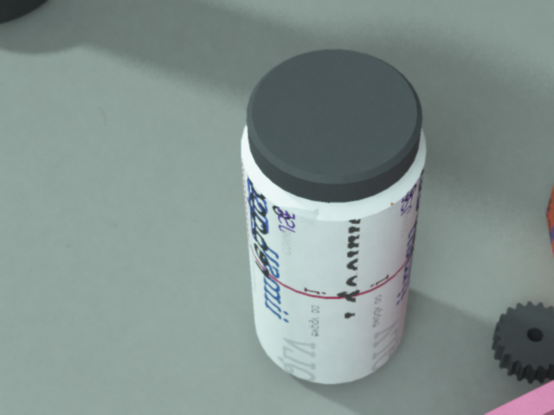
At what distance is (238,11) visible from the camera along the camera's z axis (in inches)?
25.53

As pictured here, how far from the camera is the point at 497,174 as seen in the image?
0.58 meters

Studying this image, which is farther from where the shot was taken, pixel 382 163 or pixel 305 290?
pixel 305 290

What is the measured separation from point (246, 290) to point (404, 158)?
0.16 m

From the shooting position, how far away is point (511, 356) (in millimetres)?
506

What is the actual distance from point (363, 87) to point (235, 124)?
19.3cm

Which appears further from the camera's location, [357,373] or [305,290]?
[357,373]

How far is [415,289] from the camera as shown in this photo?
541 millimetres

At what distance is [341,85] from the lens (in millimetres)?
417

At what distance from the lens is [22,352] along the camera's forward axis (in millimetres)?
527

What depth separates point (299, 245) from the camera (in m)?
0.42

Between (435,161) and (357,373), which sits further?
(435,161)

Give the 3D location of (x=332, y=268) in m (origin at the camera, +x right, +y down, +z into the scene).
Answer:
(0.021, 0.023, 0.432)

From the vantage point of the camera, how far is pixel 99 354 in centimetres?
52.5

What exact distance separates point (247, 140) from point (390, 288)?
86 millimetres

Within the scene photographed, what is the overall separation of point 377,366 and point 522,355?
0.06 m

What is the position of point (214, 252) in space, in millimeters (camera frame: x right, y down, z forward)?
(-30, 22, 556)
